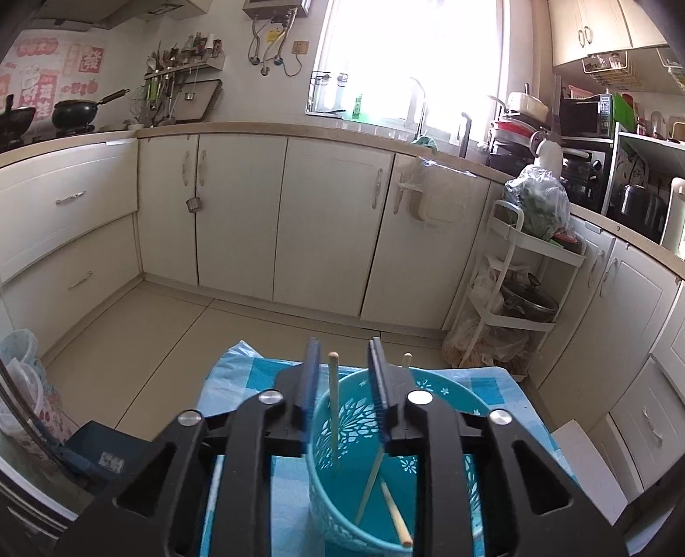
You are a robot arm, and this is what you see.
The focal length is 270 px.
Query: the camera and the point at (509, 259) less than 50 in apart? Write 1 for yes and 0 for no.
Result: 1
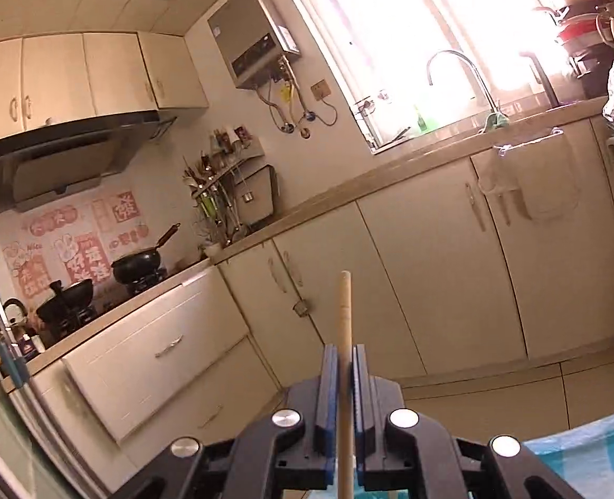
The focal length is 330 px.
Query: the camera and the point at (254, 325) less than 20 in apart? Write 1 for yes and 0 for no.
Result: 0
